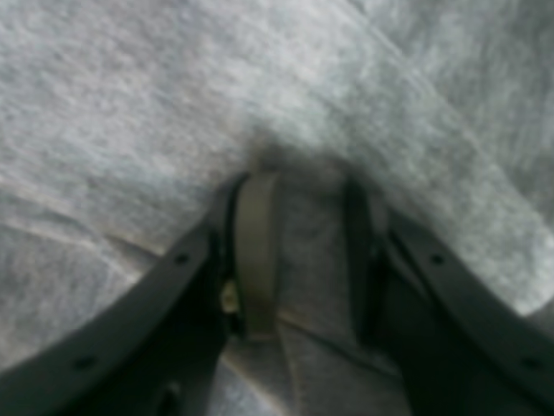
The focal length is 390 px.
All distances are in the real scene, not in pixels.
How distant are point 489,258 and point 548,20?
0.219 ft

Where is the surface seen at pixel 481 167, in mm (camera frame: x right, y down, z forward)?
(55, -11, 101)

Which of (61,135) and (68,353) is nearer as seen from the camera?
(68,353)

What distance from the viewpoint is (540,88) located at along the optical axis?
99 mm

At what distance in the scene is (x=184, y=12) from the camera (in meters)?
0.12

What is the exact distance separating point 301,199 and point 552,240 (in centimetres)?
7.0

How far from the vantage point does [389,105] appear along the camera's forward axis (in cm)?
10.1

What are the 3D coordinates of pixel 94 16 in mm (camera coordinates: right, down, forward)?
(-53, -56, 121)

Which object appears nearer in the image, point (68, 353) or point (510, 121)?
point (68, 353)

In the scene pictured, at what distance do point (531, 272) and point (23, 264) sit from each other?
149 mm

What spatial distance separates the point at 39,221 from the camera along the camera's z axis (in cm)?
12.5

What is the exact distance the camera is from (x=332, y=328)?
4.16 inches

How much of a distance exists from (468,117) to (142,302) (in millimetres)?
90

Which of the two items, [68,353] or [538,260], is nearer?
[68,353]

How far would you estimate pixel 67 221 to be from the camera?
0.12 metres

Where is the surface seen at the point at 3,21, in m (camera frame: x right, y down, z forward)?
(-0.077, -0.053, 0.120)

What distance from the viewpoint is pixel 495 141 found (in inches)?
3.98

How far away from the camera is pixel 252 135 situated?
0.364 ft

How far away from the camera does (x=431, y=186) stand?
100mm

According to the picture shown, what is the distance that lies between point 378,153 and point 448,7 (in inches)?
1.91

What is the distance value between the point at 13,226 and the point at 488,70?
0.14m
